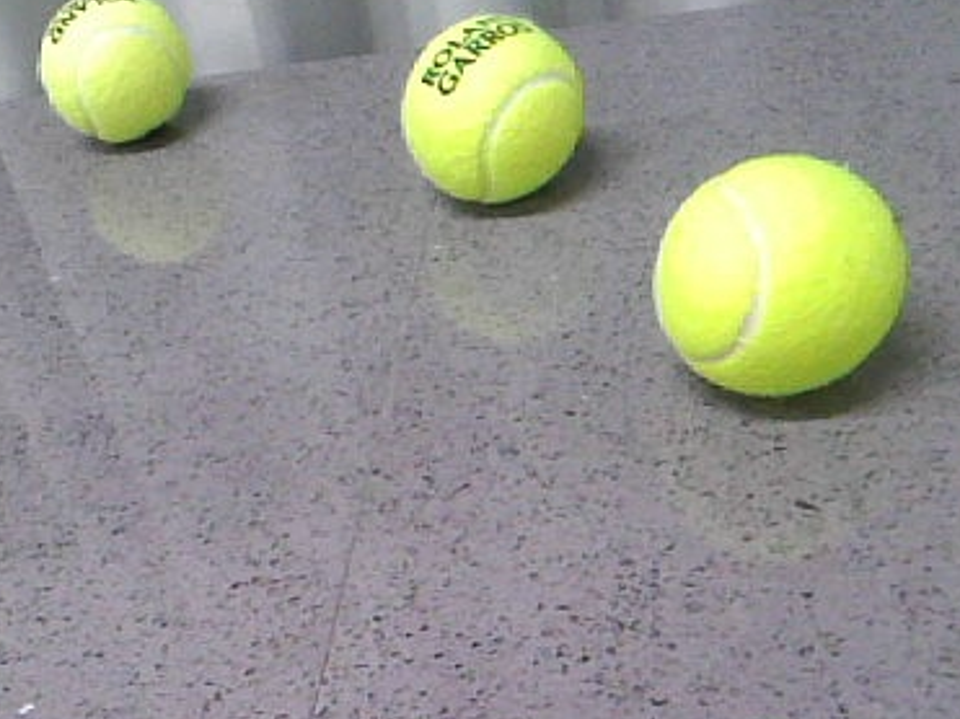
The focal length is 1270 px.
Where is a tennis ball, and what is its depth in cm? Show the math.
Pixel: (782, 257)
Endpoints: (727, 170), (833, 381)
Size in pixels = √((833 − 727)² + (381 − 170)²) = 236 px
True size ≈ 6.5 cm
Depth = focal length × true size / size in pixels = 1270 × 6.5 / 236 = 35.0 cm
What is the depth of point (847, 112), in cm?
49.7
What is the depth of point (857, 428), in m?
0.356
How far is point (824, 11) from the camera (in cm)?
57.3
